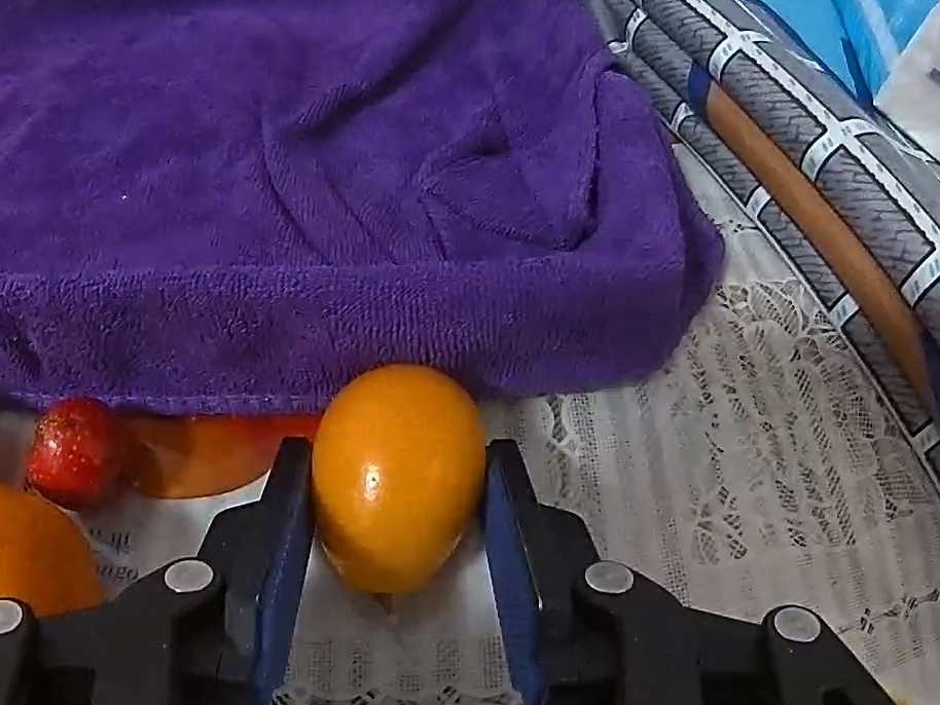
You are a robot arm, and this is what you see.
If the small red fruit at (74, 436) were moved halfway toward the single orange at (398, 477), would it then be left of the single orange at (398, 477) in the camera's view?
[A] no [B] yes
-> [B] yes
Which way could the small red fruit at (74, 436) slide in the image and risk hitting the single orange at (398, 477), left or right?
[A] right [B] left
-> [A] right
